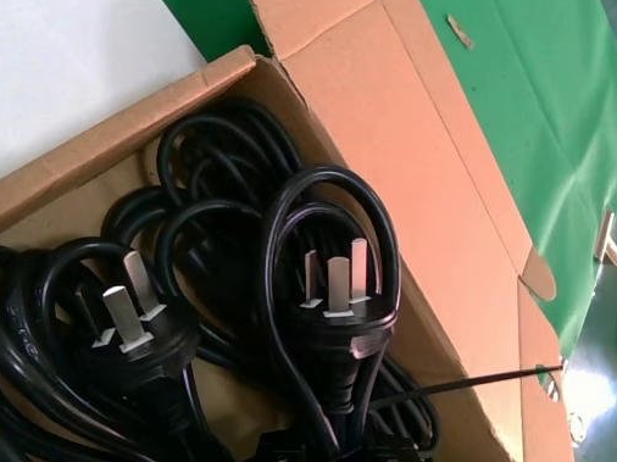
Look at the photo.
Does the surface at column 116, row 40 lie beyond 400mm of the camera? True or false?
false

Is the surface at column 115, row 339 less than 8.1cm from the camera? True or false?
false

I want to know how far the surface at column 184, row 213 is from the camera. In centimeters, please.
Its depth is about 16.7cm.

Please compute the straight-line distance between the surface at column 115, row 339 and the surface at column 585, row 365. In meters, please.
roughly 2.861m

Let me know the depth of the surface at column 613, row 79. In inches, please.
Approximately 23.8in.

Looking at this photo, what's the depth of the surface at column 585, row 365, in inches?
97.2in.

